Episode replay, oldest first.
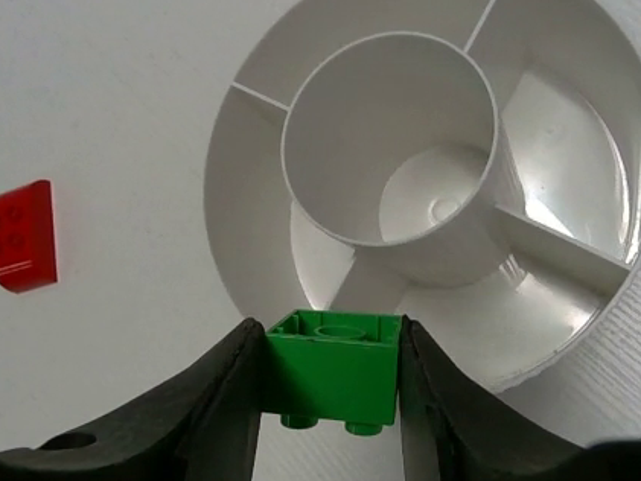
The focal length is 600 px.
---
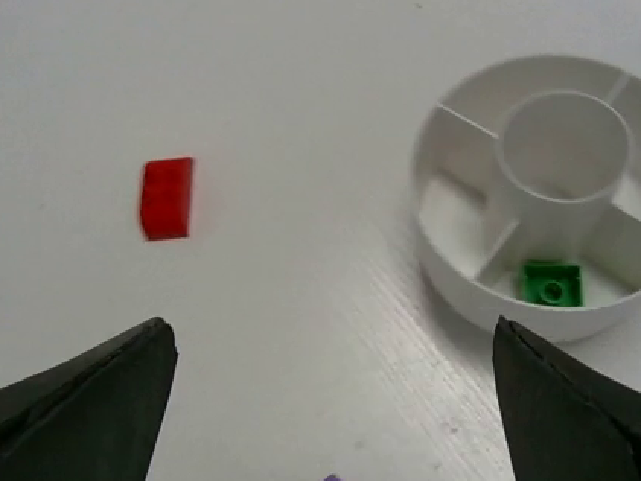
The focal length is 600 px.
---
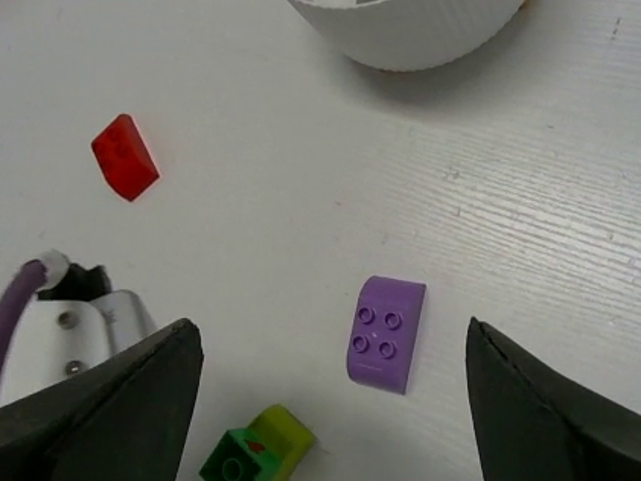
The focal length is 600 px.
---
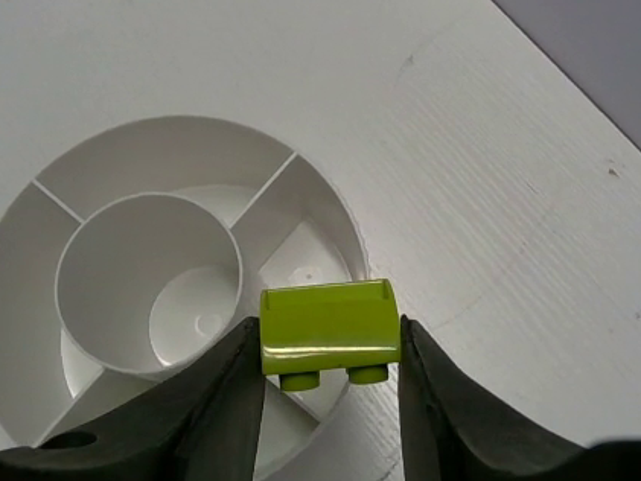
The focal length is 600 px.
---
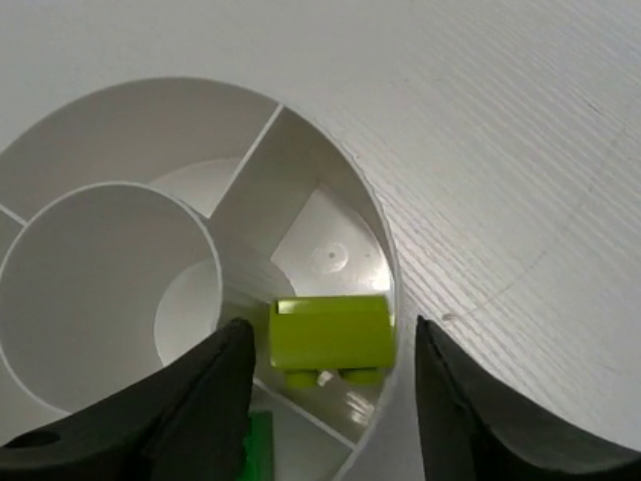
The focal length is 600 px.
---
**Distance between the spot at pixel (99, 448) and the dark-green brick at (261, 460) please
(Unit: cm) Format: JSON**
{"value_cm": 14.8}

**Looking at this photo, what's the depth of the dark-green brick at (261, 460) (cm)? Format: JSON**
{"value_cm": 21.0}

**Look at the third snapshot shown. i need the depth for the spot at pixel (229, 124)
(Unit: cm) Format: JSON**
{"value_cm": 42.9}

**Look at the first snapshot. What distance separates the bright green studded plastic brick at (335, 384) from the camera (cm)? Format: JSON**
{"value_cm": 13.3}

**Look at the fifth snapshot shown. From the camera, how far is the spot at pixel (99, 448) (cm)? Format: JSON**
{"value_cm": 7.1}

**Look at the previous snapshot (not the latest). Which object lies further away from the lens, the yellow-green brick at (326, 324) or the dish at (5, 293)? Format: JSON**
{"value": "dish"}

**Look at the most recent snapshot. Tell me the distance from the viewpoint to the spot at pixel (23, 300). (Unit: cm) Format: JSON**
{"value_cm": 16.7}

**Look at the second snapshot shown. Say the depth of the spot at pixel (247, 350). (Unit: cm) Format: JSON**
{"value_cm": 38.8}

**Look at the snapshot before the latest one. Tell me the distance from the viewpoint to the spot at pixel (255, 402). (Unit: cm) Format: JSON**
{"value_cm": 12.9}

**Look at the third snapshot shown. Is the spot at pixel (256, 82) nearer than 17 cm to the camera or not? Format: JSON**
{"value": false}

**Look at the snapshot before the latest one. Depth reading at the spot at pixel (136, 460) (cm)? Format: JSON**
{"value_cm": 6.5}

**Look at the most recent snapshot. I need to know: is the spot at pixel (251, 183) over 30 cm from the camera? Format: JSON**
{"value": false}

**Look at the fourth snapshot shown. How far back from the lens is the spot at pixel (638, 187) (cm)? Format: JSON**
{"value_cm": 32.5}

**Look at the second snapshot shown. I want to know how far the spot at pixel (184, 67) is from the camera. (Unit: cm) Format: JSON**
{"value_cm": 49.7}

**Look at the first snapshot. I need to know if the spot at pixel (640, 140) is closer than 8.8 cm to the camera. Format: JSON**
{"value": false}

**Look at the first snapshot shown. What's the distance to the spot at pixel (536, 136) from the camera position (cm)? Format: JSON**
{"value_cm": 24.2}

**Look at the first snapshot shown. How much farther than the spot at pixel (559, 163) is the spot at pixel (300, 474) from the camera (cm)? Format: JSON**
{"value_cm": 4.0}

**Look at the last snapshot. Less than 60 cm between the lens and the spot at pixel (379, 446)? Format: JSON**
{"value": true}

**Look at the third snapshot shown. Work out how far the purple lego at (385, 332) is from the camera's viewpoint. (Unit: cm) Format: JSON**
{"value_cm": 32.2}

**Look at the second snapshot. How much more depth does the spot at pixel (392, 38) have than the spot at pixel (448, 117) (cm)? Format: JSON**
{"value_cm": 14.5}

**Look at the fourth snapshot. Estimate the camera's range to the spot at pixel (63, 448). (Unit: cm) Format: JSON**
{"value_cm": 7.2}

